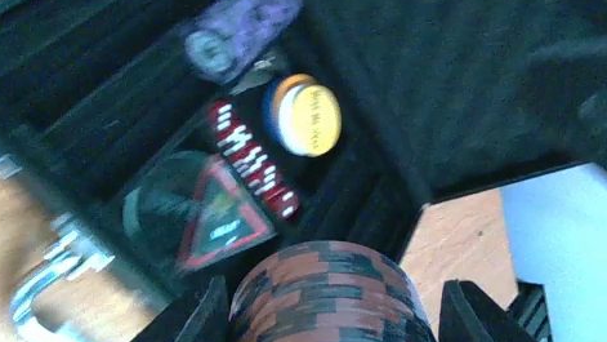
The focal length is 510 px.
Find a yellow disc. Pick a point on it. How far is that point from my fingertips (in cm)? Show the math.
Where the fingertips would meet: at (338, 312), depth ≈ 9.5 cm
Yellow disc: at (317, 115), depth ≈ 35.1 cm
Forward = object depth - fingertip depth = 35.1 - 9.5 = 25.6 cm
Right of the fingertips ≈ -1.2 cm
Down from the fingertips ≈ -4.5 cm
Straight-line distance = √(forward² + right² + down²) = √(25.6² + (-1.2)² + (-4.5)²) = 26.0 cm
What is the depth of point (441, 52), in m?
0.367
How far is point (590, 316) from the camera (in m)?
0.665
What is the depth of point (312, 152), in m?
0.345
